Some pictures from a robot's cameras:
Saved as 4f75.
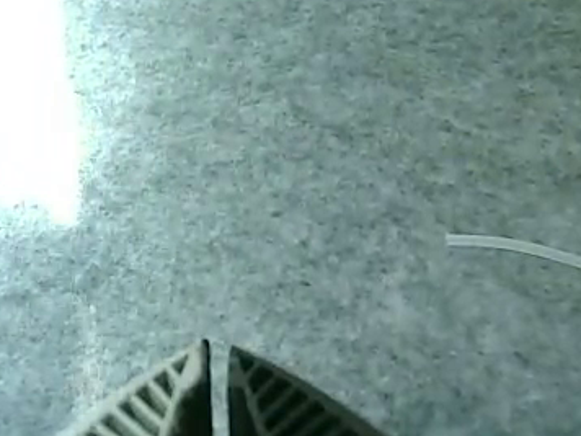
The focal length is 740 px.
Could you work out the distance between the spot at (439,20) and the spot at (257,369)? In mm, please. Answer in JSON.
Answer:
{"result_mm": 150}
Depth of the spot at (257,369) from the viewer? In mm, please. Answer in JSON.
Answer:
{"result_mm": 121}
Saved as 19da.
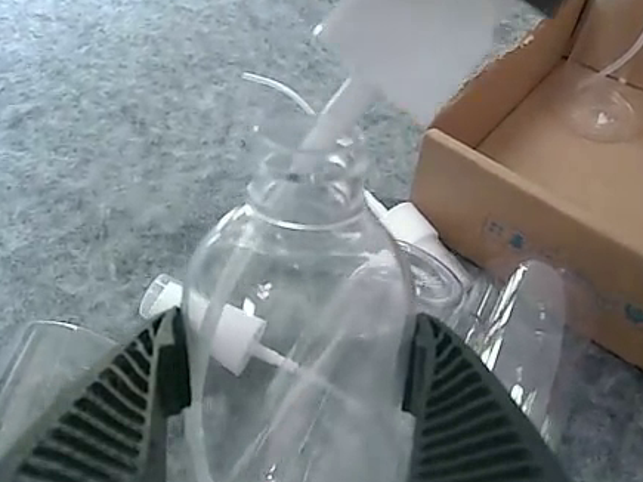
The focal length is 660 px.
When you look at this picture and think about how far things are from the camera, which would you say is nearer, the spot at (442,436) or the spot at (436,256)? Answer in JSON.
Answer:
{"result": "spot at (442,436)"}
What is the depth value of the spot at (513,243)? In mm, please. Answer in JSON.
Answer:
{"result_mm": 300}
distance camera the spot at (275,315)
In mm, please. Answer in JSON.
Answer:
{"result_mm": 128}
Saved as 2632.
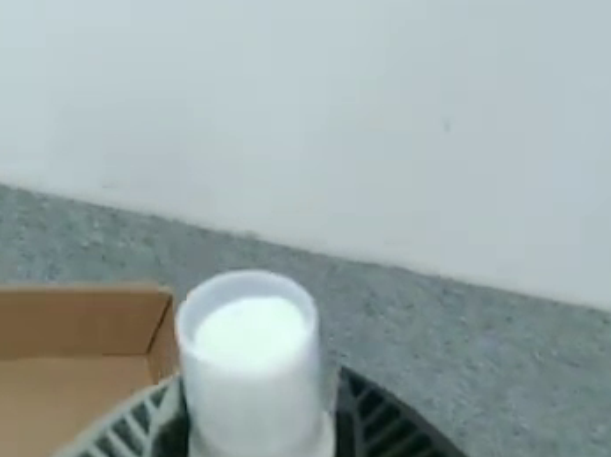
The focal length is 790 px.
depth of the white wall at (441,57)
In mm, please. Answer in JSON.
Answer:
{"result_mm": 598}
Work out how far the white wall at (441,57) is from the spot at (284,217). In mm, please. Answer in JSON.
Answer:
{"result_mm": 184}
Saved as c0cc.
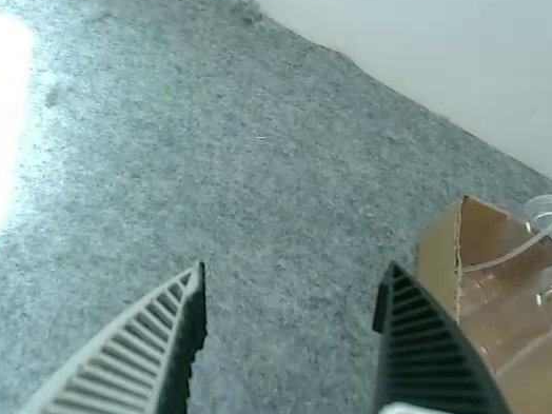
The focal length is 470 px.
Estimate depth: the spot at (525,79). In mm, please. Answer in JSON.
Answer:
{"result_mm": 483}
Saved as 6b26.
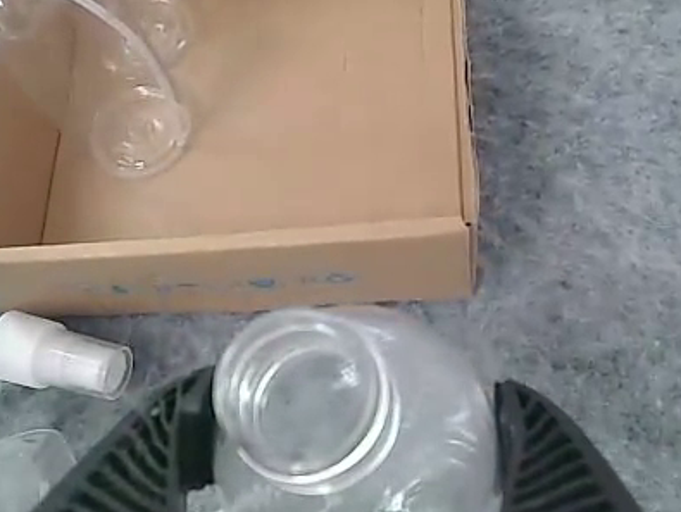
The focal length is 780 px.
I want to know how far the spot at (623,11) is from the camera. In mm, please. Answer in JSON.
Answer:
{"result_mm": 362}
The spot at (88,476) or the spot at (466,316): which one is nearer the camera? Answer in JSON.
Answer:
{"result": "spot at (88,476)"}
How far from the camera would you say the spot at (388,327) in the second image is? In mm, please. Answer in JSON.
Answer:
{"result_mm": 129}
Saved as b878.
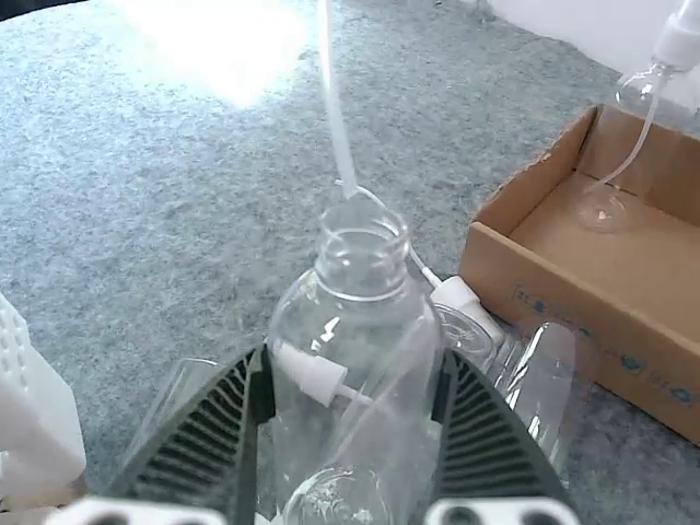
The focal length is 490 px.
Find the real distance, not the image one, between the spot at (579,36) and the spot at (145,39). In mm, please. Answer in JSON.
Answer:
{"result_mm": 435}
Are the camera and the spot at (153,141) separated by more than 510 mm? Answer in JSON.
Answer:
{"result": false}
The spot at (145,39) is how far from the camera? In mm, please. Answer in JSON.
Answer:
{"result_mm": 476}
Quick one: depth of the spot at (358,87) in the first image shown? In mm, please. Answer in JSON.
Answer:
{"result_mm": 223}
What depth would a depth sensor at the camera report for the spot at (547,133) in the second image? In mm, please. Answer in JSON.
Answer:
{"result_mm": 386}
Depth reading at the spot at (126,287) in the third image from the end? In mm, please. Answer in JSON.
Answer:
{"result_mm": 261}
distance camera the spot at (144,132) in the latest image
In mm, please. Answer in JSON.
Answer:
{"result_mm": 375}
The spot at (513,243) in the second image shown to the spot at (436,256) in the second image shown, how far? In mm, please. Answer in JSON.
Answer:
{"result_mm": 36}
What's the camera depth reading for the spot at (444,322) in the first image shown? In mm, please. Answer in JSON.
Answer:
{"result_mm": 183}
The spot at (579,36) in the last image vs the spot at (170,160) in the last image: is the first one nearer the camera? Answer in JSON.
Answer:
{"result": false}
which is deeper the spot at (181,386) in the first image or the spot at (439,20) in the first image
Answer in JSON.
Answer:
{"result": "spot at (439,20) in the first image"}
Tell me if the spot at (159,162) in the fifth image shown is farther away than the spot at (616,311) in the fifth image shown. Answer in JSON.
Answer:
{"result": true}
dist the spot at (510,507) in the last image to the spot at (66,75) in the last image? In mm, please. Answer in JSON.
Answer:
{"result_mm": 492}
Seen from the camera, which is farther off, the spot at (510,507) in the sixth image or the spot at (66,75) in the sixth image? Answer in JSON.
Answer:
{"result": "spot at (66,75) in the sixth image"}
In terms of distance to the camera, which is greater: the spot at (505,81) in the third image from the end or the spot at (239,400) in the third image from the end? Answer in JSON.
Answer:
{"result": "spot at (505,81) in the third image from the end"}
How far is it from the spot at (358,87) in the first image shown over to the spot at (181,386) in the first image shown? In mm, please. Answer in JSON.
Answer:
{"result_mm": 131}
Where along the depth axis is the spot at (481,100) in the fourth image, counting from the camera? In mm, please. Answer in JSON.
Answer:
{"result_mm": 512}
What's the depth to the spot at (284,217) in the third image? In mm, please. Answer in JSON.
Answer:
{"result_mm": 681}
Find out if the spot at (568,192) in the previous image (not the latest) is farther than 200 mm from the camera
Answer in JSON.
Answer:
{"result": true}
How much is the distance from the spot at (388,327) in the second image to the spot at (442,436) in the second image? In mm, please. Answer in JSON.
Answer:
{"result_mm": 33}
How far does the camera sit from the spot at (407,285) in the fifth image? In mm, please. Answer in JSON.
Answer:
{"result_mm": 297}
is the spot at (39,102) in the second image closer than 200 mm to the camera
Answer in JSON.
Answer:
{"result": false}
